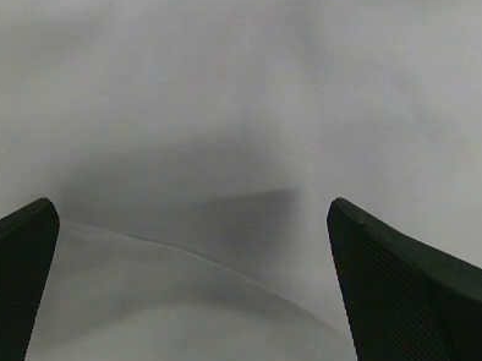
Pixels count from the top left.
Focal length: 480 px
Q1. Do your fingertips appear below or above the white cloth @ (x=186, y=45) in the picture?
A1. below

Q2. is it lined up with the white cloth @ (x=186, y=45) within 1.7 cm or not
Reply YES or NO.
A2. NO

